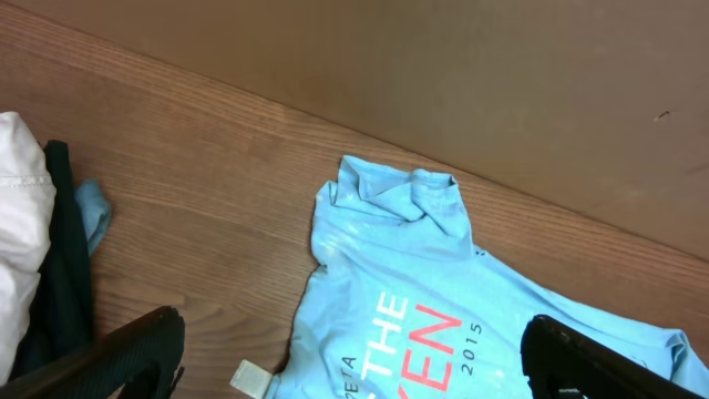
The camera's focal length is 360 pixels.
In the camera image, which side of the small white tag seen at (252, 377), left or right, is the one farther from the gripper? left
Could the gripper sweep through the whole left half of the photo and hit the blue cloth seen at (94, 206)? yes
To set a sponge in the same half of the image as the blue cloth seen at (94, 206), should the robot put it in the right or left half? left
